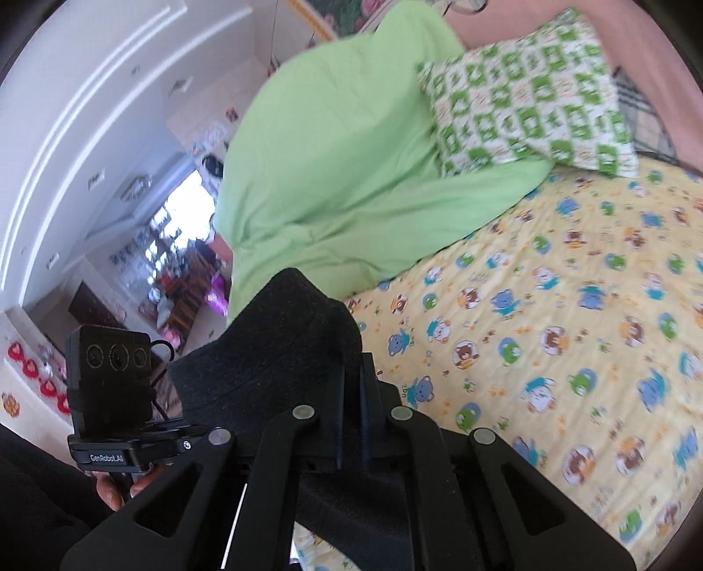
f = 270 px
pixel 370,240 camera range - 17 in
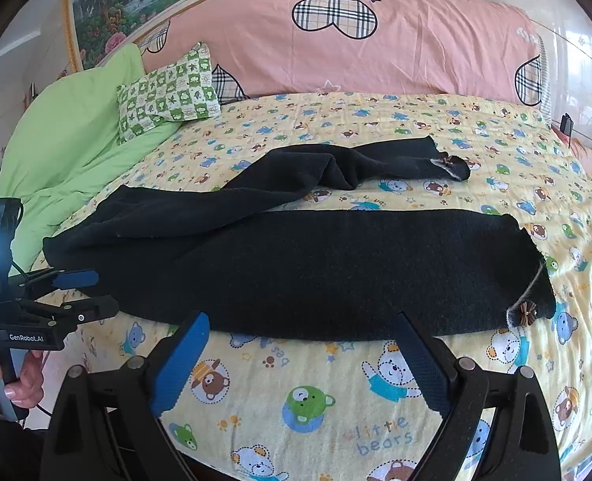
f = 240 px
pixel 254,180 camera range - 11 in
